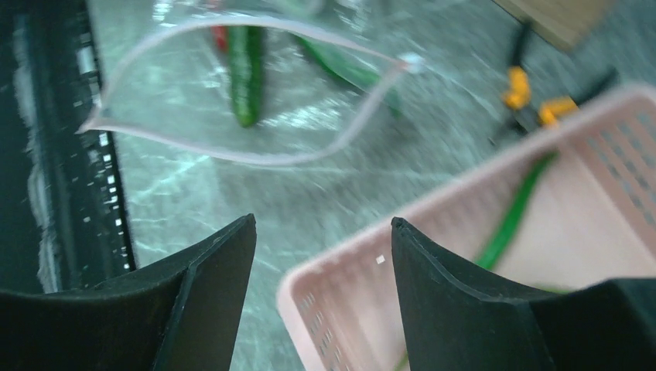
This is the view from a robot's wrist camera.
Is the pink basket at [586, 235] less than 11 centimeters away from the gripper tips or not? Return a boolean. False
